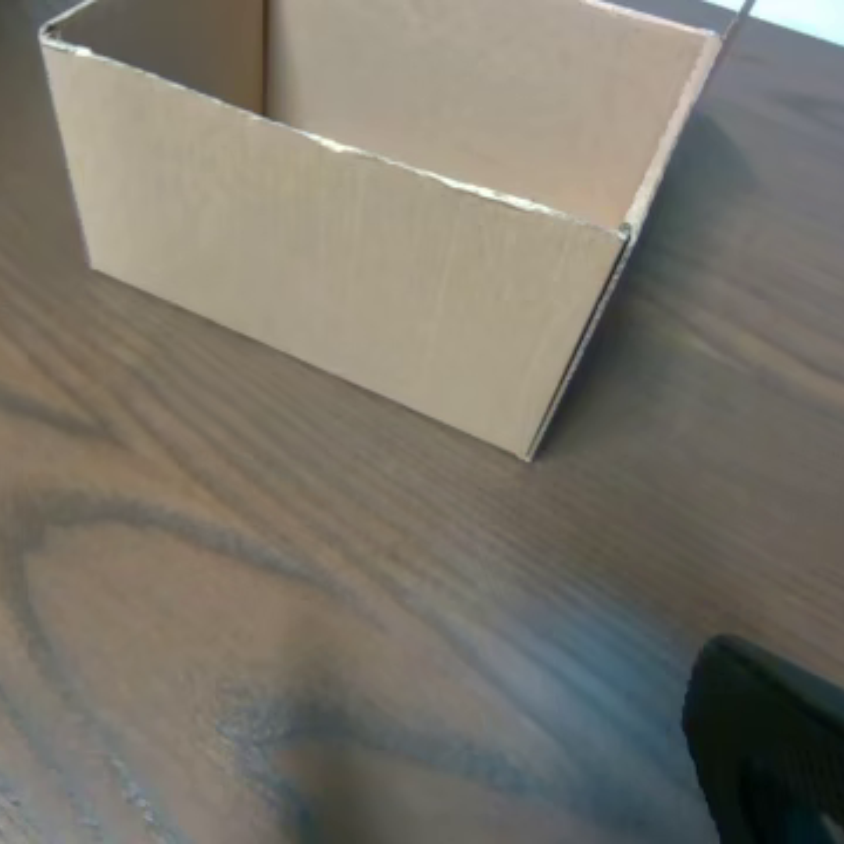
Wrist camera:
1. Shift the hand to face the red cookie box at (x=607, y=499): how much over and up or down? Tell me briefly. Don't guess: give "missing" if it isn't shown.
missing
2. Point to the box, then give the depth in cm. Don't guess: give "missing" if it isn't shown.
(x=352, y=191), 22.8 centimetres
